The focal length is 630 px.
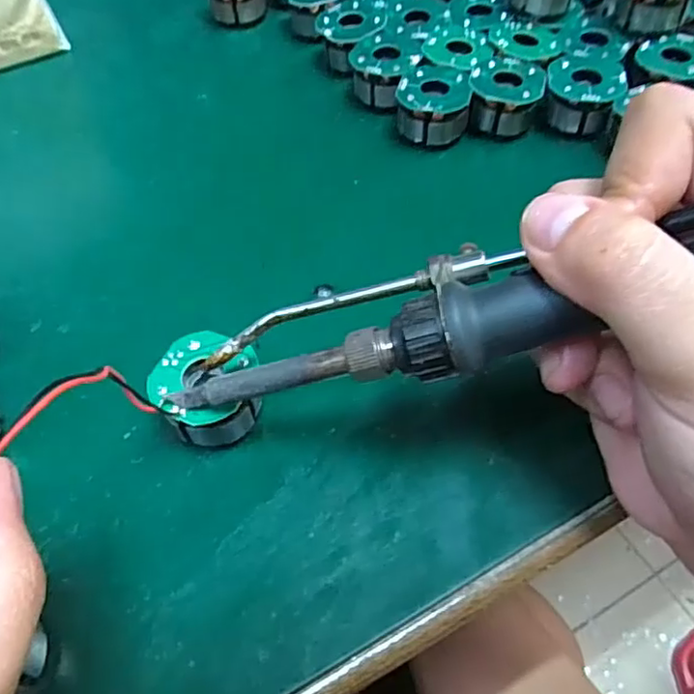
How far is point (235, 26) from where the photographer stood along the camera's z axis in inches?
13.13

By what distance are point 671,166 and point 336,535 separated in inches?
4.82

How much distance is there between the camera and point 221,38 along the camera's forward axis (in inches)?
13.05

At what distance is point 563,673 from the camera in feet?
1.290

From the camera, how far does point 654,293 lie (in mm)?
115

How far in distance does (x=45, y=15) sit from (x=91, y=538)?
0.878 feet

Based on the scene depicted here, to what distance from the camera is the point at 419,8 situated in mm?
298

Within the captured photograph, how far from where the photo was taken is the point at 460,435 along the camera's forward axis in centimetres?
19.1

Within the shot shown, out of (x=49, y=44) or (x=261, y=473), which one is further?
(x=49, y=44)

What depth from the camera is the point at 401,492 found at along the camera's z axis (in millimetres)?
182

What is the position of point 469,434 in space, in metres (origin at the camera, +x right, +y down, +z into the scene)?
(0.037, 0.027, 0.191)

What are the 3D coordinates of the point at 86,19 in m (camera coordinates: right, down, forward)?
(-0.143, -0.180, 0.345)

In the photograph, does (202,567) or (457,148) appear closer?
(202,567)

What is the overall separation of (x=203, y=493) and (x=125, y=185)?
0.480 ft

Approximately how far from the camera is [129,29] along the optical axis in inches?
13.31

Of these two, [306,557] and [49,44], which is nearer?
[306,557]

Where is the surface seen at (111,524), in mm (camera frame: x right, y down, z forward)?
(-68, 51, 181)

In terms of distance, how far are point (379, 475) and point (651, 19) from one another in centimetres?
23.1

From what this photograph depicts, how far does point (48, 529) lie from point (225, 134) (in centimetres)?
18.3

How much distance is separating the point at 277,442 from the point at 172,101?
193mm

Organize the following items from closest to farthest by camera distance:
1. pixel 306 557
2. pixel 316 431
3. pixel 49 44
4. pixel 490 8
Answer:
pixel 306 557, pixel 316 431, pixel 490 8, pixel 49 44

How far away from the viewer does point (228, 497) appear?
0.184 meters

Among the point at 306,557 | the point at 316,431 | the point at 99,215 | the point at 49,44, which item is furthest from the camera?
the point at 49,44
